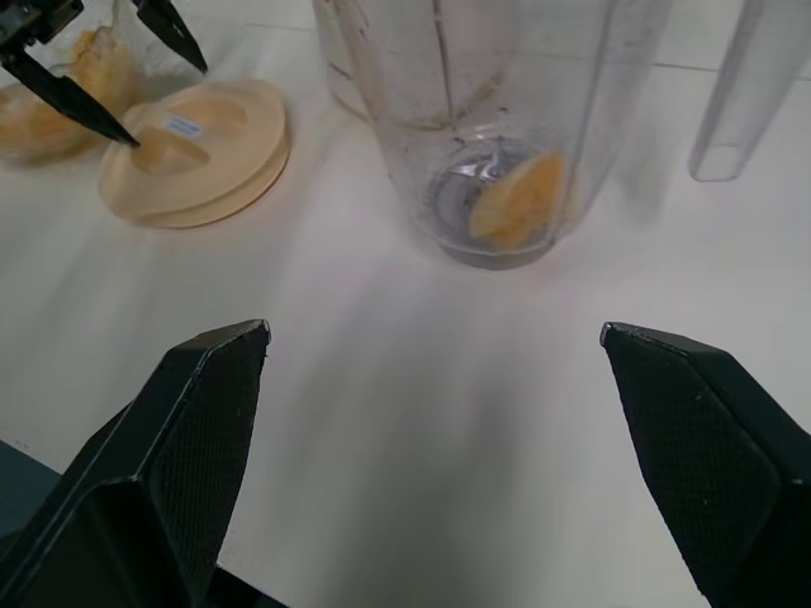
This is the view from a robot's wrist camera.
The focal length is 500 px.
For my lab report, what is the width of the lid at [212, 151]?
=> Something like 12.8 cm.
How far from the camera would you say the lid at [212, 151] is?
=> Around 33.5 cm.
